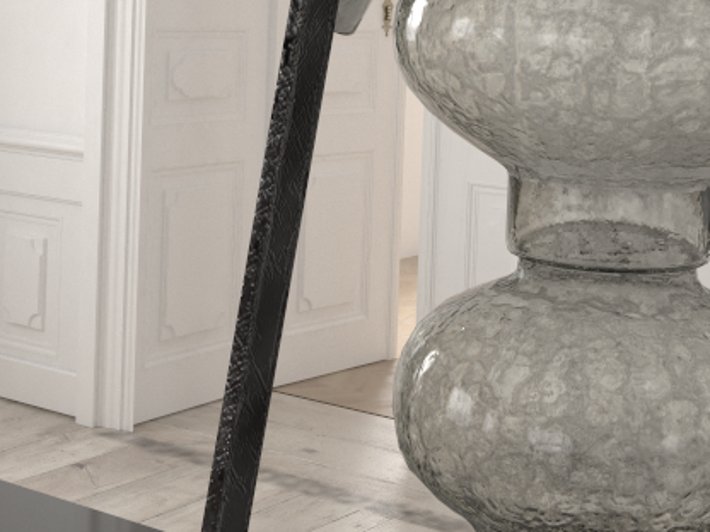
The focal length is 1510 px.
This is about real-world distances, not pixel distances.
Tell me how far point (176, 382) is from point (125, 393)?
22 centimetres

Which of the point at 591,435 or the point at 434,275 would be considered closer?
the point at 591,435

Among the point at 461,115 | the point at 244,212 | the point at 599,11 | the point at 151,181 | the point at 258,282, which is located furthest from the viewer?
the point at 244,212

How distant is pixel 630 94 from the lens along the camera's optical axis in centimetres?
31

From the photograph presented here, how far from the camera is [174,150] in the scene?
173 inches

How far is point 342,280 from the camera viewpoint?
197 inches

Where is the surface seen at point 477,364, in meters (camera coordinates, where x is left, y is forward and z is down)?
(-0.03, 0.34, 0.02)

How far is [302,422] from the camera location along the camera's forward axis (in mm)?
4507

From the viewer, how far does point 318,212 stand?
4.88m

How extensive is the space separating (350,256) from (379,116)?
48 cm

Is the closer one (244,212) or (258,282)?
(258,282)

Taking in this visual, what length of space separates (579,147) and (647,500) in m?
0.07

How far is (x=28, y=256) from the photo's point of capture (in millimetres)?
4508

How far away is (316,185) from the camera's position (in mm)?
4854

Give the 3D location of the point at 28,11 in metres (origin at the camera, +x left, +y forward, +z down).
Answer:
(0.97, 4.43, -0.75)

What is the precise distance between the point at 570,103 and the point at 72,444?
4035 mm

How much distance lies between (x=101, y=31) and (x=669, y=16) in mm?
4009

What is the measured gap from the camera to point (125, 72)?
420 centimetres

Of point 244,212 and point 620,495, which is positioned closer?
point 620,495

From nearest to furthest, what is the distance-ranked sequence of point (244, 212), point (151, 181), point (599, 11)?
point (599, 11) → point (151, 181) → point (244, 212)

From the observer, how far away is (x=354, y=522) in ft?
12.1

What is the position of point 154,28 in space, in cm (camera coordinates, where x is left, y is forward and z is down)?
(57, 424, -67)

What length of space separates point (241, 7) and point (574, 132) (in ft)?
14.1
